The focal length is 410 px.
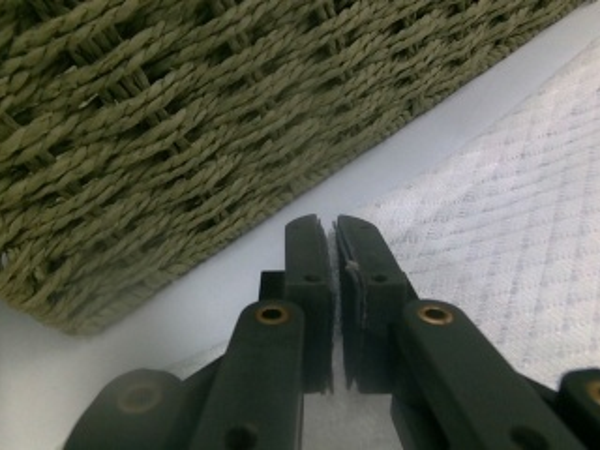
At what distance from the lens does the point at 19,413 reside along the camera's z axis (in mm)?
123

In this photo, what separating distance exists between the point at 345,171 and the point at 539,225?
0.211 feet

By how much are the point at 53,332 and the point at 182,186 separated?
73 millimetres

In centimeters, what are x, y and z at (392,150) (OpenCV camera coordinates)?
(3.4, -2.7, 15.1)

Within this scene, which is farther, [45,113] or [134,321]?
[134,321]

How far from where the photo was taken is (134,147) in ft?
0.34

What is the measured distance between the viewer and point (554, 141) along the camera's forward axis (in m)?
0.14

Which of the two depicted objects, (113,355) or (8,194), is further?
(113,355)

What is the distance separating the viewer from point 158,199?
11.5 centimetres

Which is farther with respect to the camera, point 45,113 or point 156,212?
point 156,212

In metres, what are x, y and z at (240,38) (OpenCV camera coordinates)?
(-0.015, -0.047, 0.102)

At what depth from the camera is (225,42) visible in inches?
3.98

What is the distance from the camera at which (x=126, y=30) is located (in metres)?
0.09

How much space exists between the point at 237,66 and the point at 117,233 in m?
0.06

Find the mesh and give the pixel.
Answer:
[552, 216]

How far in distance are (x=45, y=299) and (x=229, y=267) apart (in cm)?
5.4

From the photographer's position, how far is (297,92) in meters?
0.12

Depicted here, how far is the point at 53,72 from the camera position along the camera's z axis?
8.5 centimetres
